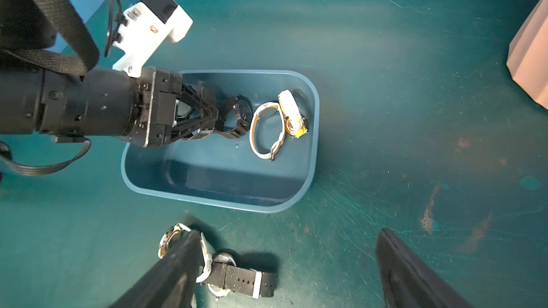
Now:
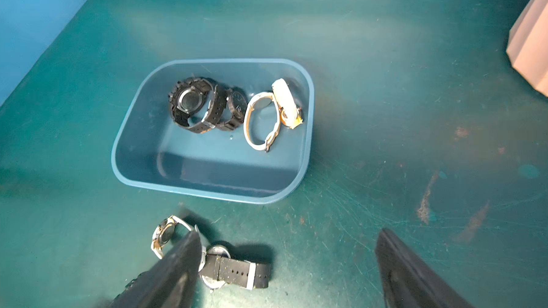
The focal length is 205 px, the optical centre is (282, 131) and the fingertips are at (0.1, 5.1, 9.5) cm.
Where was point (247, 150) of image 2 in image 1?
[252, 159]
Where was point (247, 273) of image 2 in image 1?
[252, 282]
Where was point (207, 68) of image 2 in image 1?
[213, 77]
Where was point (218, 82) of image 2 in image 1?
[223, 91]
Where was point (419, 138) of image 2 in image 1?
[422, 148]
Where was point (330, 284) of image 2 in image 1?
[335, 293]
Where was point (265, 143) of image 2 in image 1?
[270, 151]
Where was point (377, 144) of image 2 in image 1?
[380, 154]
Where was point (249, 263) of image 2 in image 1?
[255, 272]
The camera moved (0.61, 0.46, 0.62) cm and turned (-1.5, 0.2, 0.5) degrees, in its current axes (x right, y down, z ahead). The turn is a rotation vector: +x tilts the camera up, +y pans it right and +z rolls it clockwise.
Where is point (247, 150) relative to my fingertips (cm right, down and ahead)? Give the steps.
Match in image 1: (252, 159)
Lens distortion: small
Without the rotation = (252, 159) rotated by (1.5, -0.2, -0.5) degrees = (252, 154)
Shift in x = 252 - 247 = 5 px, too small to triangulate
Depth by eye ≈ 29.4 cm
Right of the camera = (x - centre x) × depth / focal length = (247 - 282) × 29.4 / 205 = -5.0 cm
Down from the camera = (y - centre y) × depth / focal length = (150 - 131) × 29.4 / 205 = 2.7 cm
Offset = (right, down, depth) - fingertips = (-5.0, 2.7, 29.4) - (0.1, 5.1, 9.5) = (-5.1, -2.4, 19.9) cm
Between the fingers? no
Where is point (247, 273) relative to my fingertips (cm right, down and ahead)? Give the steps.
Match in image 1: (252, 282)
Lens distortion: small
Without the rotation = (252, 282) rotated by (1.5, -0.2, -0.5) degrees = (253, 274)
Shift in x = 253 - 247 = 6 px, too small to triangulate
Depth by eye ≈ 21.6 cm
Right of the camera ≈ -3.7 cm
Down from the camera ≈ 14.0 cm
Offset = (right, down, depth) - fingertips = (-3.7, 14.0, 21.6) - (0.1, 5.1, 9.5) = (-3.8, 8.9, 12.1) cm
Between the fingers? no
